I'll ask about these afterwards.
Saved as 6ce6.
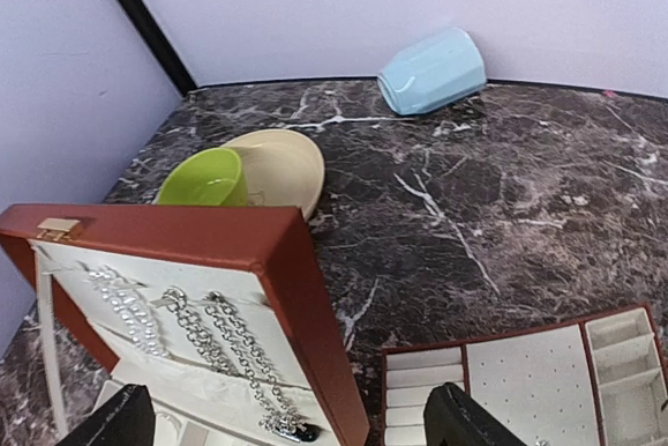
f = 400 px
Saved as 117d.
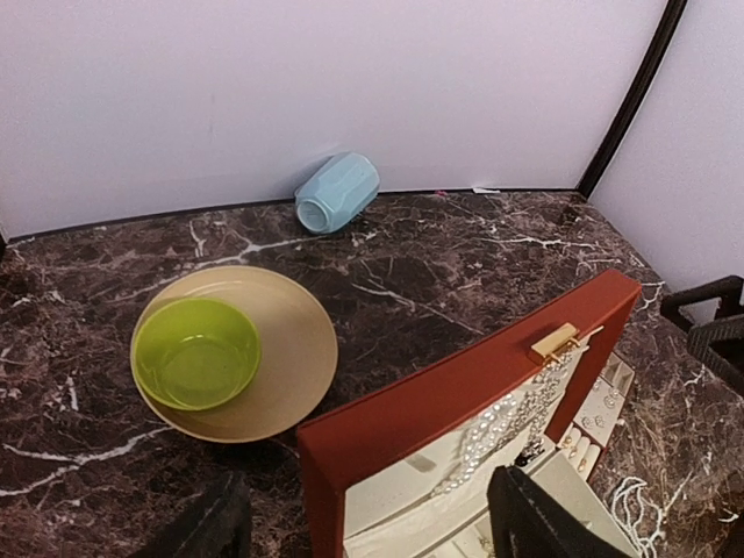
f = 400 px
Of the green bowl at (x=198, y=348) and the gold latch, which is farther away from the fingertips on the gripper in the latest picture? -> The green bowl.
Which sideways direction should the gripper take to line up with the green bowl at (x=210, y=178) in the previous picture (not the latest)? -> Left.
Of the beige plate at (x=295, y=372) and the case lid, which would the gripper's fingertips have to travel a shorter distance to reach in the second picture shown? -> The case lid.
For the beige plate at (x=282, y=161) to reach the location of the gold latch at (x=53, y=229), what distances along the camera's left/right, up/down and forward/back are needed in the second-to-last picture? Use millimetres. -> 107mm to the left, 66mm down and 304mm back.
